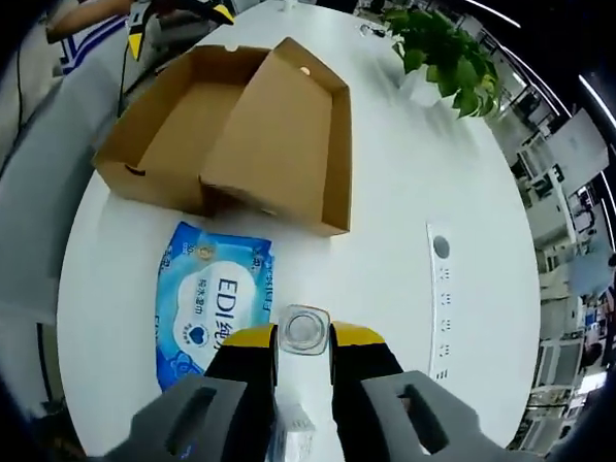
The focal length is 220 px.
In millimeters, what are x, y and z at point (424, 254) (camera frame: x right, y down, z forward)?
(180, 36, 301)

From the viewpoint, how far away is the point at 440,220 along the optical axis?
335 mm

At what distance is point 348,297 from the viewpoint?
25.2cm

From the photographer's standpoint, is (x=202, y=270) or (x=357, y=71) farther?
(x=357, y=71)

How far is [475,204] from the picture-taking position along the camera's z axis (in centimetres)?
38.6

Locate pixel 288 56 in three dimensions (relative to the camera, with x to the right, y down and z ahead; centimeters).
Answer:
(-3.2, -30.6, 28.9)

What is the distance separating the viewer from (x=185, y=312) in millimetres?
166

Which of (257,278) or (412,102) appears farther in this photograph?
(412,102)

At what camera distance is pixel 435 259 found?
30.3 centimetres

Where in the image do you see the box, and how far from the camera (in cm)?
(168, 130), 27.3 cm

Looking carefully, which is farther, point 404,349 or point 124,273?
point 404,349

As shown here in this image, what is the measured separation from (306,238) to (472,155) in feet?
1.859

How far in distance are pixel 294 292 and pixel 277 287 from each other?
2.1 centimetres

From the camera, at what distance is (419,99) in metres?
0.471

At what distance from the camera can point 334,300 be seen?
247mm

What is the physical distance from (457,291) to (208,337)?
0.364 m

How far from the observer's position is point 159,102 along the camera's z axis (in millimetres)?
238

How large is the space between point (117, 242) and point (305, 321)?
0.874 ft

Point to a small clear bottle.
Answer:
(304, 329)
